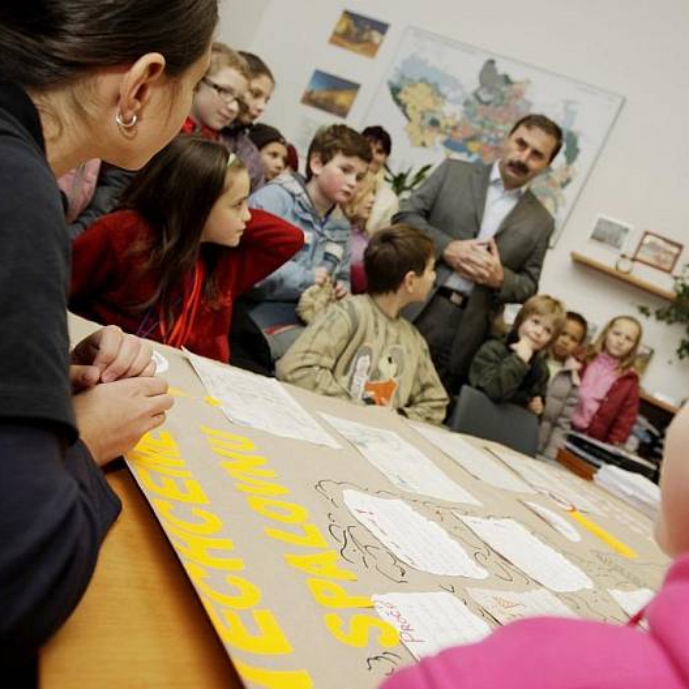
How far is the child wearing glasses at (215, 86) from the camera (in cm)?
244.5
